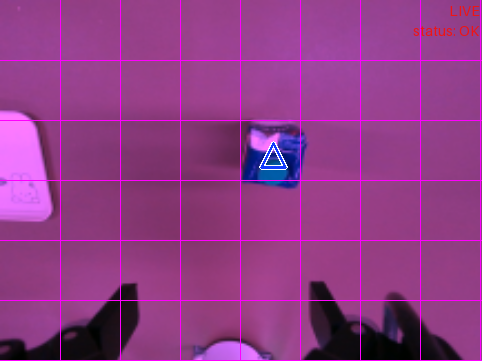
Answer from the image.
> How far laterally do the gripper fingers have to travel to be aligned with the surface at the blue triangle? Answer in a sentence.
Lining my fingers up with the surface at the blue triangle takes a sideways move of 4.8 cm to the right.
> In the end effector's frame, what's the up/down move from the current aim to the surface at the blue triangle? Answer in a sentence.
According to the wrist camera, the surface at the blue triangle sits relative to the claw's center line at 7.0 cm up.
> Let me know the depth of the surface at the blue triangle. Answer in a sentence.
The range from the camera to the surface at the blue triangle is 33.9 cm.
